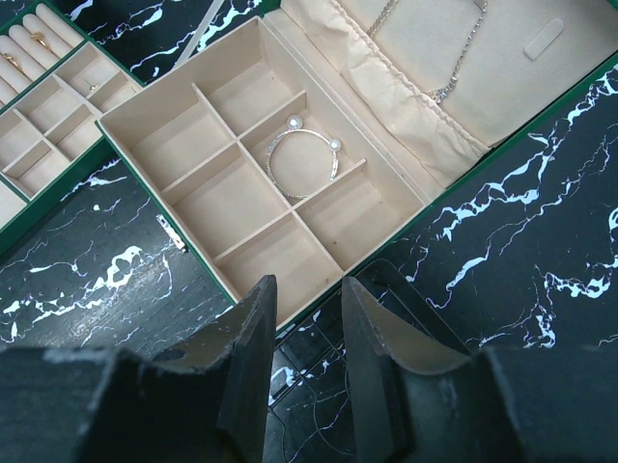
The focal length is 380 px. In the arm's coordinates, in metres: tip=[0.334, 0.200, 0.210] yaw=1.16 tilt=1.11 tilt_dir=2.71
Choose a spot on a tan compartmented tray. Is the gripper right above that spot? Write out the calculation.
Tan compartmented tray: at (48, 129)
Spot straight below the gripper: (300, 304)
Offset right in the image: about -0.231 m
Offset up in the image: about 0.160 m
Image right, in the arm's axes = (cos(yaw), sin(yaw)) = (cos(1.16), sin(1.16)) = (0.399, 0.917)
Image up, in the arm's axes = (-sin(yaw), cos(yaw)) = (-0.917, 0.399)
Move = offset right * image right + offset up * image up = -0.231 * (0.399, 0.917) + 0.160 * (-0.917, 0.399) = (-0.239, -0.148) m
Goal = tip + move = (0.334, 0.200) + (-0.239, -0.148) = (0.095, 0.052) m
Length of the move = sqrt((-0.239)^2 + (-0.148)^2) = 0.281 m
Lined up (within 0.02 m)? 0.281 >= 0.02, so no
